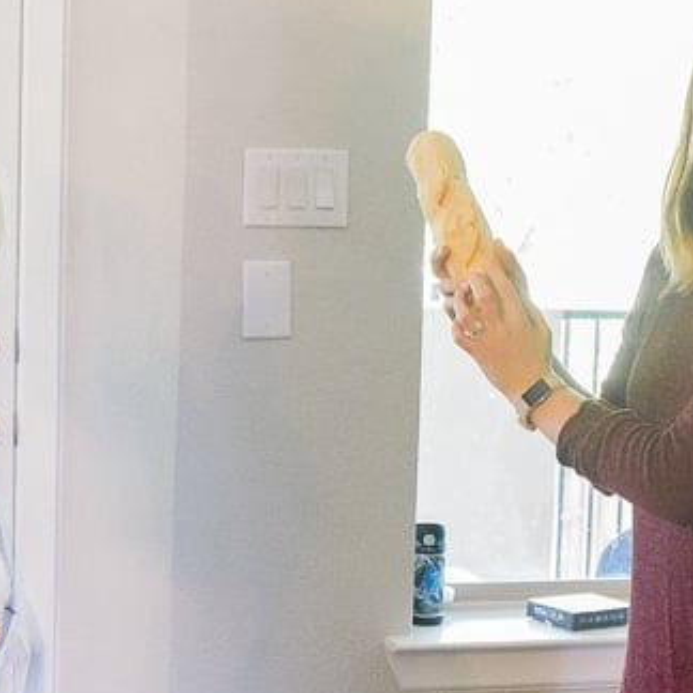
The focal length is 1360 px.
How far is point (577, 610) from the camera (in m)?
2.09
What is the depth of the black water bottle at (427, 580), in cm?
206.8
